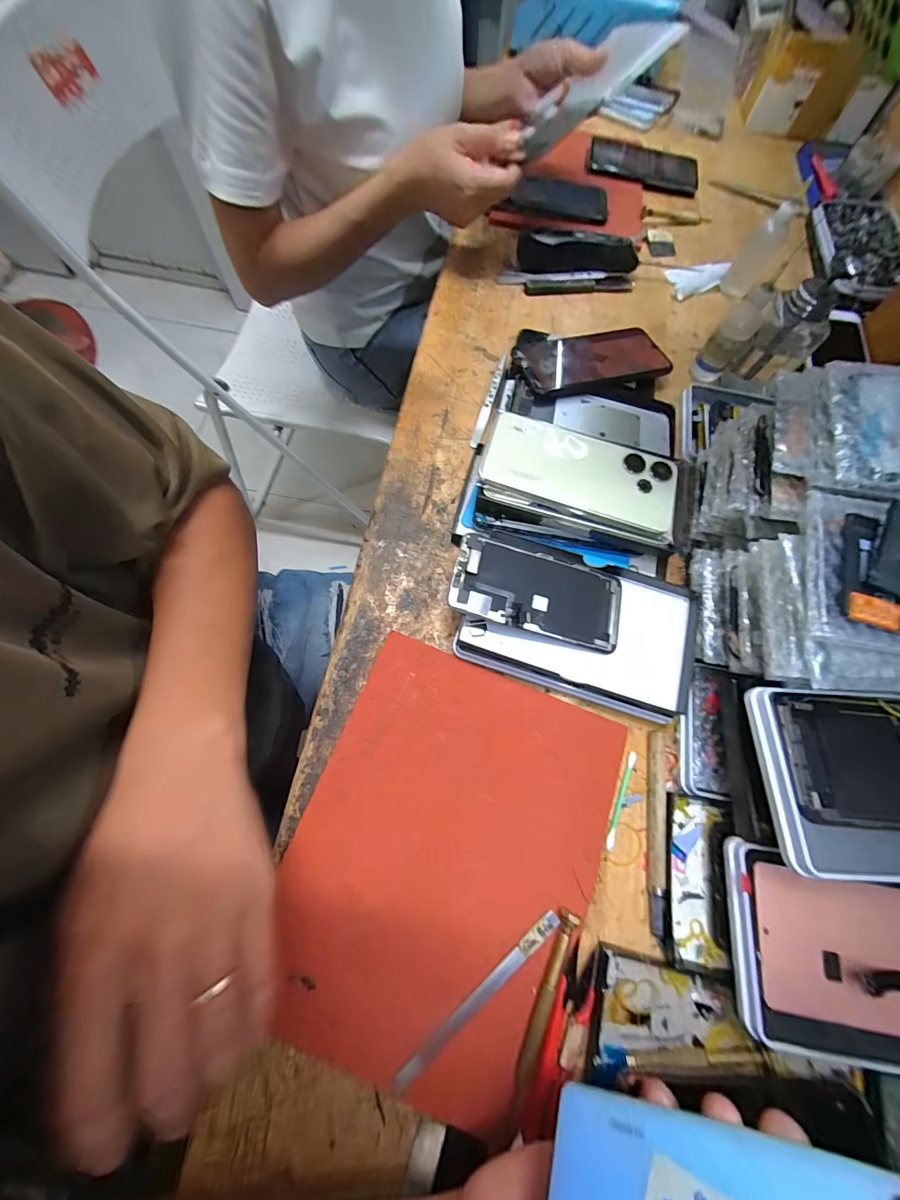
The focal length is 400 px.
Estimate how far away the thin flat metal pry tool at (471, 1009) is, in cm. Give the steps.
Edges: (557, 914), (391, 1089)
Real size across the line of sight ≈ 15.0 cm
Apparent size = √((557 - 391)² + (1089 - 914)²) = 241 px
Distance from the camera = focal length · real size / apparent size = 400 · 15.0 / 241 = 24.9 cm
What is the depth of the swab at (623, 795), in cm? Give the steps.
Edges: (633, 751), (607, 851)
Real size across the line of sight ≈ 7.6 cm
Apparent size = √((633 - 607)² + (851 - 751)²) = 103 px
Distance from the camera = focal length · real size / apparent size = 400 · 7.6 / 103 = 29.5 cm
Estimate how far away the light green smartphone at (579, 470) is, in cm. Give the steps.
Edges: (482, 451), (675, 505)
Real size across the line of sight ≈ 17.5 cm
Apparent size = √((675 - 482)² + (505 - 451)²) = 200 px
Distance from the camera = focal length · real size / apparent size = 400 · 17.5 / 200 = 35.0 cm
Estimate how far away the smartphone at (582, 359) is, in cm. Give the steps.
Edges: (515, 369), (668, 357)
Real size across the line of sight ≈ 16.4 cm
Apparent size = √((668 - 515)² + (369 - 357)²) = 153 px
Distance from the camera = focal length · real size / apparent size = 400 · 16.4 / 153 = 42.9 cm
